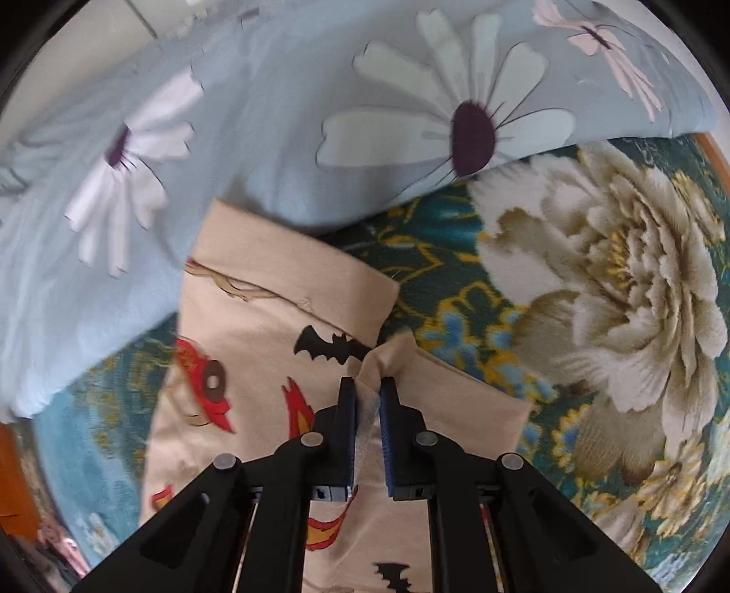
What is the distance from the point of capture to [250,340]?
0.425 feet

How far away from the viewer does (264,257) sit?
0.127m

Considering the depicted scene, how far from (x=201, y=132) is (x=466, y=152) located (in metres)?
0.157

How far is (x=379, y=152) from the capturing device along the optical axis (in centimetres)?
11.7

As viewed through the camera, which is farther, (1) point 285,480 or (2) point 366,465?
(2) point 366,465

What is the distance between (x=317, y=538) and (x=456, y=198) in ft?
0.623

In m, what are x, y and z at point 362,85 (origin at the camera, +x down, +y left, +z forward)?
(-0.117, 0.001, 0.111)

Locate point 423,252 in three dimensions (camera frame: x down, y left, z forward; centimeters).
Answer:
(-2.9, -2.9, 13.2)

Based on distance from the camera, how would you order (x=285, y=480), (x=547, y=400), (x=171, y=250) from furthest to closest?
(x=171, y=250) → (x=547, y=400) → (x=285, y=480)

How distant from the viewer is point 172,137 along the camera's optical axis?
0.422 ft

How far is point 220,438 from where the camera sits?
125 mm

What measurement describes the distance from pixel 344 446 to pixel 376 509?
0.180 ft

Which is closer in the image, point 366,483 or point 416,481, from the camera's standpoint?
point 416,481

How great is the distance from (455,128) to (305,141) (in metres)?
0.075

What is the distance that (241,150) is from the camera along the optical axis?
0.405 ft

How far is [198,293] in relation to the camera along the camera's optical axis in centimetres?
13.4

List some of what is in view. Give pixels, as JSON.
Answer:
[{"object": "flowered blanket", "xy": [592, 283]}]

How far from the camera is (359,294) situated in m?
0.123
